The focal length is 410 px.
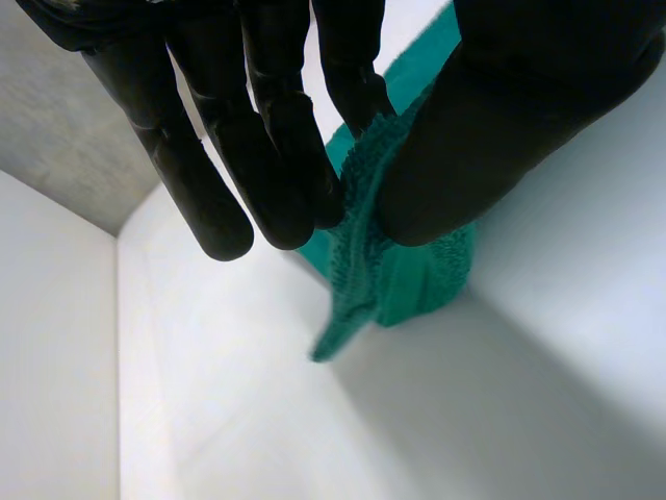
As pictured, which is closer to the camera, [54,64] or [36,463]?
[36,463]

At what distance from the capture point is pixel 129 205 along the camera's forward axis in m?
0.720

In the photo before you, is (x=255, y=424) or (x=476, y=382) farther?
(x=255, y=424)

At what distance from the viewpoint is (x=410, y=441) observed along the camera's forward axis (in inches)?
8.24

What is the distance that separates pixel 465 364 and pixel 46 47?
0.684 metres

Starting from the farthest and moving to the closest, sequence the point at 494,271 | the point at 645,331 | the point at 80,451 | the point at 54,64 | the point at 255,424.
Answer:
the point at 54,64 → the point at 80,451 → the point at 255,424 → the point at 494,271 → the point at 645,331

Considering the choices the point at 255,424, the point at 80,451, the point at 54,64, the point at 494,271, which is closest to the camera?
the point at 494,271

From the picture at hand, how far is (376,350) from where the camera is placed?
0.250 m

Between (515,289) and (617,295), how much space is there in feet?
0.150

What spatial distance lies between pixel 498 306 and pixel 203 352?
258 mm

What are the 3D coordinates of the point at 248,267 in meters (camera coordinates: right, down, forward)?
(-0.082, 0.013, 0.391)

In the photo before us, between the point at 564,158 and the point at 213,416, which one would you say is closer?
the point at 564,158

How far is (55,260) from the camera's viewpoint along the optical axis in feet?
1.741

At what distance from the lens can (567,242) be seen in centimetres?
21.4

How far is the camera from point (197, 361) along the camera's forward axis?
1.188 ft

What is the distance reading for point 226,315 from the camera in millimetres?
371

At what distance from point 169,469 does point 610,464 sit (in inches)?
11.51

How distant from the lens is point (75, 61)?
58.9cm

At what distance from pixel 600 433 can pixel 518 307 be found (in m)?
0.066

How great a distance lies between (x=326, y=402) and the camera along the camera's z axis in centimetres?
25.3

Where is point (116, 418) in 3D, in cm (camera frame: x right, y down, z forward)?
(-21.3, 16.1, 39.6)

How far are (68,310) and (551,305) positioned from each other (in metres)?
0.500

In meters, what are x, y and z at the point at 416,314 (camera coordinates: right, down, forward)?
(0.050, 0.036, 0.245)
